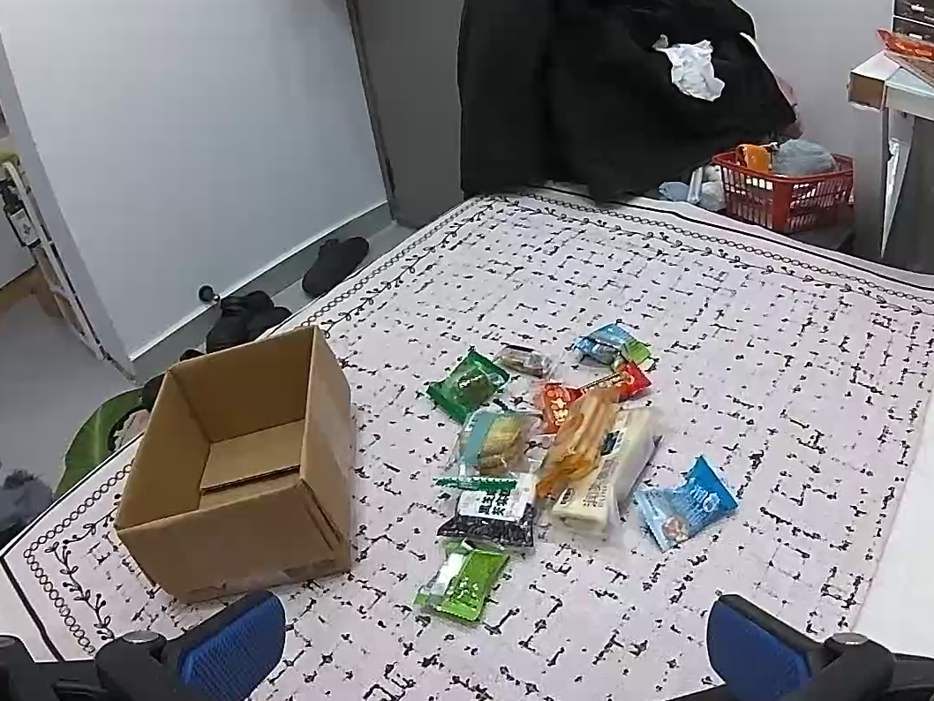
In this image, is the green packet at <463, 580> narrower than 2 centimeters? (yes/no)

No

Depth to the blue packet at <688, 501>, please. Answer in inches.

17.0 inches or so.

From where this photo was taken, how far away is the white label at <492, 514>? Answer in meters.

Close to 0.458 meters.

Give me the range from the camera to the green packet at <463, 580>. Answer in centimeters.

Somewhere near 42.2 centimeters.

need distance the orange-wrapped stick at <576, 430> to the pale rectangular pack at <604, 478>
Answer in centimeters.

My estimate is 4.4 centimeters.

